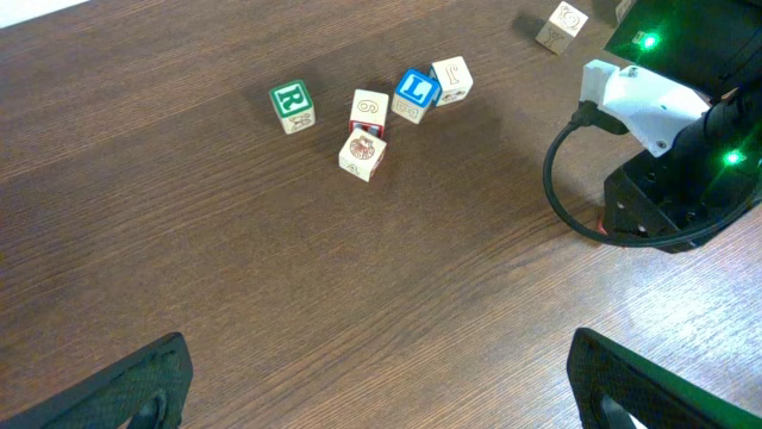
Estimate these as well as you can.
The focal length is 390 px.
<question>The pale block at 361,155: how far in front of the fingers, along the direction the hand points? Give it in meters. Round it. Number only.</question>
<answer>0.24</answer>
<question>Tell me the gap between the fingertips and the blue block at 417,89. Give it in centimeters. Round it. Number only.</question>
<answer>29</answer>
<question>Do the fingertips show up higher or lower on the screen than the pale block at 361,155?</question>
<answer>Lower.</answer>
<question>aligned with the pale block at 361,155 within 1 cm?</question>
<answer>No.</answer>
